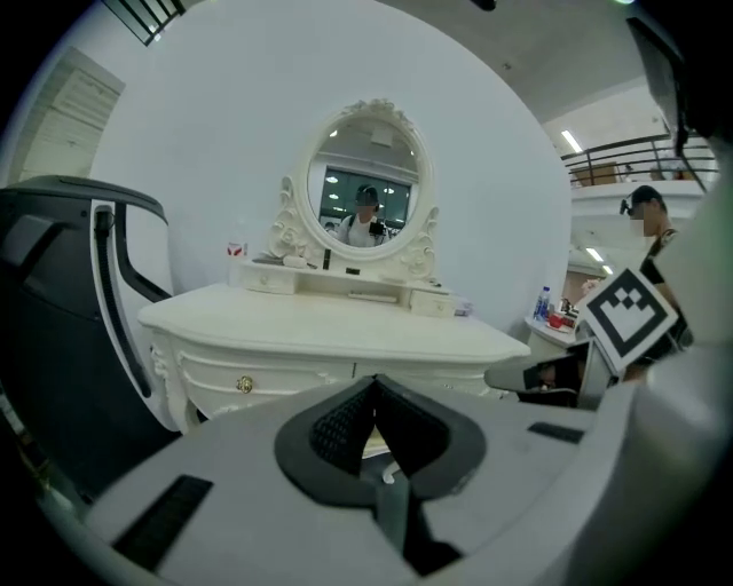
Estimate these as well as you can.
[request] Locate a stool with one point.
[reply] The camera can't see the stool from here.
[request] What distance is point 444,283 from the camera at? A rough figure will do.
[reply] Close to 0.73 m.
